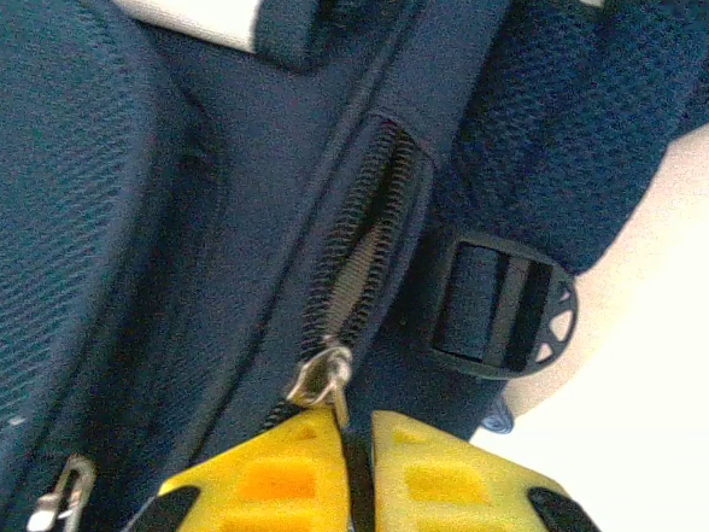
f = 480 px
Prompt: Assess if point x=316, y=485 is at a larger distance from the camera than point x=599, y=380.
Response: no

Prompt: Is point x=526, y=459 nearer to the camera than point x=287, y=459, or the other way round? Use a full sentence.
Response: Checking point x=287, y=459 against point x=526, y=459, the one with less depth is point x=287, y=459.

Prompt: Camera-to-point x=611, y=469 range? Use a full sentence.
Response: From the lens, point x=611, y=469 is about 160 mm away.

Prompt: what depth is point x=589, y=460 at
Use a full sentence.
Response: From the lens, point x=589, y=460 is about 162 mm away.

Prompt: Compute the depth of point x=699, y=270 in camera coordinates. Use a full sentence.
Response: From where the picture was taken, point x=699, y=270 is about 155 mm away.

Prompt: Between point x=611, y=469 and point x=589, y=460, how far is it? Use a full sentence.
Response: As the crow flies, point x=589, y=460 to point x=611, y=469 is 8 mm.

